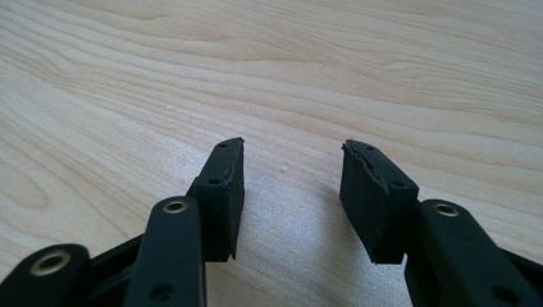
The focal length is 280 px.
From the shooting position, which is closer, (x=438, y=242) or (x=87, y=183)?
(x=438, y=242)

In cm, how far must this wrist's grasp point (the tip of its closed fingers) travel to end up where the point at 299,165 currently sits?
0.8

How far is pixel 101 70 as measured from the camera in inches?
5.86

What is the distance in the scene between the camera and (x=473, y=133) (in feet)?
0.438

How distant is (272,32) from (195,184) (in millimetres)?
138

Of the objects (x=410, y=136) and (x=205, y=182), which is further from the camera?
(x=410, y=136)

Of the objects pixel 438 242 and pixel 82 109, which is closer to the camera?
pixel 438 242

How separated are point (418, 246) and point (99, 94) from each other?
15.1cm

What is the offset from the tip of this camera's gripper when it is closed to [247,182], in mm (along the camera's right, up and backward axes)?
(-18, -3, -1)

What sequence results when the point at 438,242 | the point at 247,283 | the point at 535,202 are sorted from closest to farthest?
1. the point at 438,242
2. the point at 247,283
3. the point at 535,202

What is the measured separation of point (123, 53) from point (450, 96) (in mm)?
183

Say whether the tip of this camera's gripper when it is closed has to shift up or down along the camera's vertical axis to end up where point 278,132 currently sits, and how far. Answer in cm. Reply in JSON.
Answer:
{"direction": "up", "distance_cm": 1.8}

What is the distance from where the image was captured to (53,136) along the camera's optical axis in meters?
0.122

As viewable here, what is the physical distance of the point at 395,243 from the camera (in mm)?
73

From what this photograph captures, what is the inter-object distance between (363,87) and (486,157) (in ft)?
0.216

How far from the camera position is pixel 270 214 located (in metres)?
0.105

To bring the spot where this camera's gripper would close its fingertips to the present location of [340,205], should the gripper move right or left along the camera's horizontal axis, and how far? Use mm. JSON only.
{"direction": "right", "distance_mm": 18}

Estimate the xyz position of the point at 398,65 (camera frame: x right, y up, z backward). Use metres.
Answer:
(0.076, 0.052, -0.162)

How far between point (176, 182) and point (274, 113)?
5.6 centimetres

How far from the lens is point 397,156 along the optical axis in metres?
0.124

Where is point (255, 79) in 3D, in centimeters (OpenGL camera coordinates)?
(-0.8, 4.0, -15.0)

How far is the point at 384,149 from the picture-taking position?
0.413 feet

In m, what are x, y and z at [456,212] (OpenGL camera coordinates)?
(0.044, -0.014, -0.066)

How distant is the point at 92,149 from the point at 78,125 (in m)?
0.017

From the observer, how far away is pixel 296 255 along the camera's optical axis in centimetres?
9.7

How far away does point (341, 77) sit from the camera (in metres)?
0.154

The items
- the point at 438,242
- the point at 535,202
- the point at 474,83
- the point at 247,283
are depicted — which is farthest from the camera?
the point at 474,83
